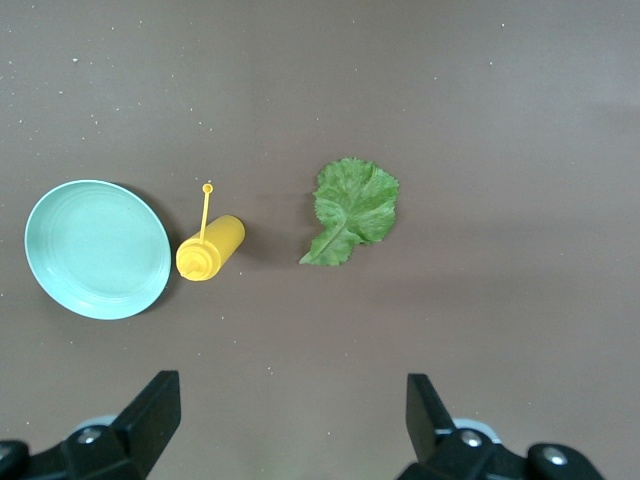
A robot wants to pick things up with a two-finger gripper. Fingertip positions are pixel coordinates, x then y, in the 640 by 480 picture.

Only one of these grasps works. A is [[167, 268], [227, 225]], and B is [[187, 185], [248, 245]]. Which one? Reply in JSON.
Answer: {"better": "A", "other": "misses"}

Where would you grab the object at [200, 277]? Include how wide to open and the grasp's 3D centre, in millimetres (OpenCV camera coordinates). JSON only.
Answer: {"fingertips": [[186, 227], [222, 279]], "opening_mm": 70, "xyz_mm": [-130, 14, 425]}

